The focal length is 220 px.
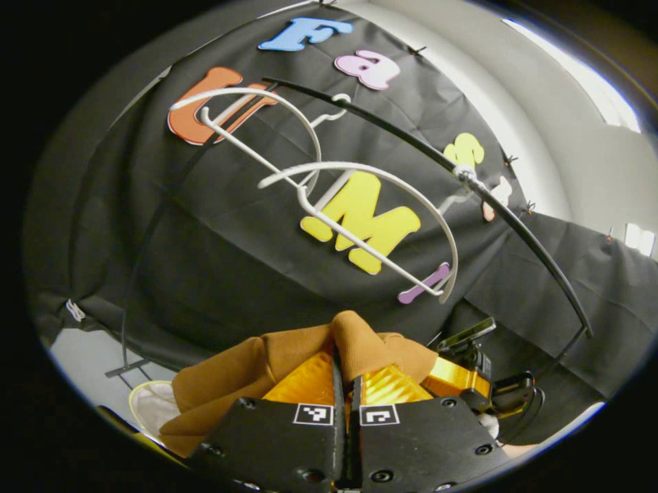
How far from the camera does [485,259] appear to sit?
777 millimetres

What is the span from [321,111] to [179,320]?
0.922 metres

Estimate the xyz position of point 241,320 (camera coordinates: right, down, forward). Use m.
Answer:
(-0.313, 0.290, 0.691)

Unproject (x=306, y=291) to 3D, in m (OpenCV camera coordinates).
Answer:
(-0.075, 0.168, 0.710)

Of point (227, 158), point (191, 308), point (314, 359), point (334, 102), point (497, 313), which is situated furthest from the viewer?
point (497, 313)

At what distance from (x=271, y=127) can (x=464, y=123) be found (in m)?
0.717

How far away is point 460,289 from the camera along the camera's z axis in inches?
32.09

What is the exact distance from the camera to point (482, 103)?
1.932 feet

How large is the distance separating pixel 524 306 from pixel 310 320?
1065 mm

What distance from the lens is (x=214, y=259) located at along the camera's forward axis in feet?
1.952

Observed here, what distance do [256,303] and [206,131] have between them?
0.621m

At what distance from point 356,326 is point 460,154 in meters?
0.847

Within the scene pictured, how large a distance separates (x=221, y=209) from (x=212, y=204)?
0.102 ft

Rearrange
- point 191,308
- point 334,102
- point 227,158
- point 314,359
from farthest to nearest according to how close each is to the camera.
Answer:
point 191,308 → point 227,158 → point 334,102 → point 314,359

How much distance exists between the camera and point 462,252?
75.9 cm

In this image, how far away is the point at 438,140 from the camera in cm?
62.3

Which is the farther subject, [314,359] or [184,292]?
[184,292]

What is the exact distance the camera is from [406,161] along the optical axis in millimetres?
628

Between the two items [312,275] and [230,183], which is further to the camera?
[312,275]

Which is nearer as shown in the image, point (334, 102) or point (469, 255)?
point (334, 102)

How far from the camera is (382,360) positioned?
4.23 inches

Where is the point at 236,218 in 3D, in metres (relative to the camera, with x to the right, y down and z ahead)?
(-0.258, -0.088, 0.571)

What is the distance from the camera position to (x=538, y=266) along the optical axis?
29.26 inches
